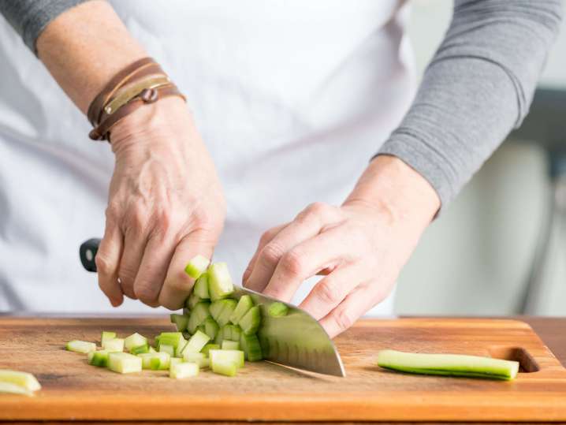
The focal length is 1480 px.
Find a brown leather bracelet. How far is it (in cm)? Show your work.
Position in the image: (131, 108)
Endpoints: (88, 136), (173, 84)
Apparent size = √((173 − 88)² + (136 − 84)²) = 100 px
Actual size ≈ 8.7 cm
Depth = focal length × actual size ÷ apparent size = 1480 × 8.7 ÷ 100 = 128.8 cm
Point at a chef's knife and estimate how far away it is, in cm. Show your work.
Position in the image: (275, 331)
Endpoints: (81, 246), (341, 359)
Apparent size = √((341 − 81)² + (359 − 246)²) = 283 px
Actual size ≈ 23.0 cm
Depth = focal length × actual size ÷ apparent size = 1480 × 23.0 ÷ 283 = 120.3 cm
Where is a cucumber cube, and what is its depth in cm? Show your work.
Position in the image: (219, 281)
Endpoints: (217, 262), (221, 298)
Apparent size = √((221 − 217)² + (298 − 262)²) = 36 px
Actual size ≈ 3.0 cm
Depth = focal length × actual size ÷ apparent size = 1480 × 3.0 ÷ 36 = 123.3 cm
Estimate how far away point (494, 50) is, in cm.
142.9
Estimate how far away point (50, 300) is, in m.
1.54
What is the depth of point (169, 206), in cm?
126.7
